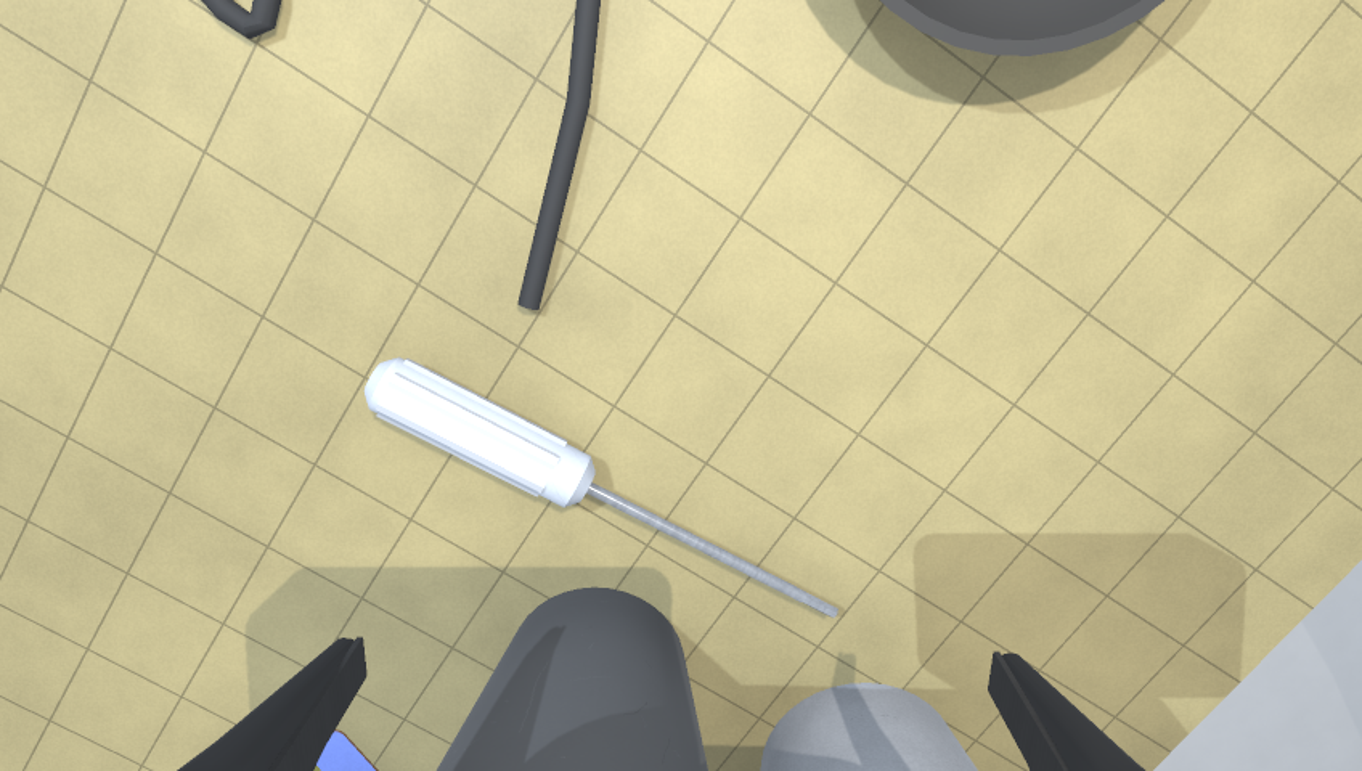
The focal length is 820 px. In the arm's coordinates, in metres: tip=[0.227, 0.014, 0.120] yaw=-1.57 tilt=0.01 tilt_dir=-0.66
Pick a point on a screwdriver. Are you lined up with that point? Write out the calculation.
Screwdriver: pixel (521, 452)
Where the gripper would land: (678, 474)
Error right in the image ≈ -0.039 m
Error up in the image ≈ 0.011 m
Image right, in the arm's axes = (cos(yaw), sin(yaw)) = (cos(-1.57), sin(-1.57)) = (0.001, -1.000)
Image up, in the arm's axes = (-sin(yaw), cos(yaw)) = (1.000, 0.001)
Move = error right * image right + error up * image up = -0.039 * (0.001, -1.000) + 0.011 * (1.000, 0.001) = (0.011, 0.039) m
New position = tip + move = (0.227, 0.014) + (0.011, 0.039) = (0.238, 0.053) m
Length of the move = sqrt(0.011^2 + 0.039^2) = 0.041 m
Lined up (within 0.02 m)? 0.041 >= 0.02, so no
